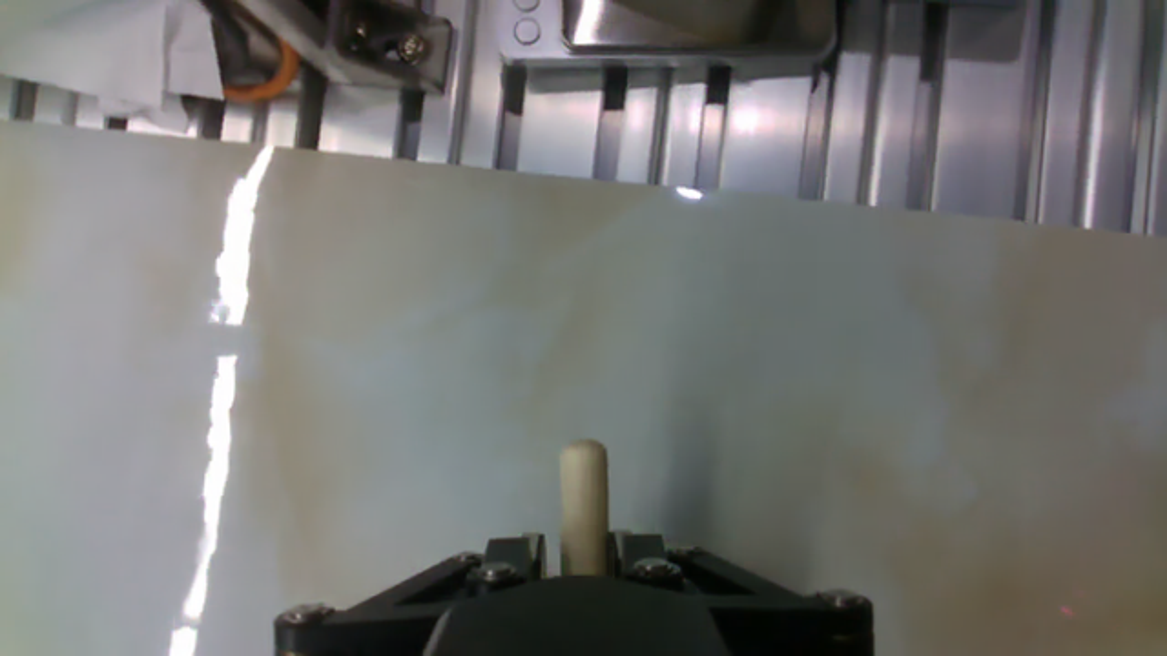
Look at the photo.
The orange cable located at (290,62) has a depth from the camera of 11.8 inches.
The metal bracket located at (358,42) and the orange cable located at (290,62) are 1.1 inches apart.
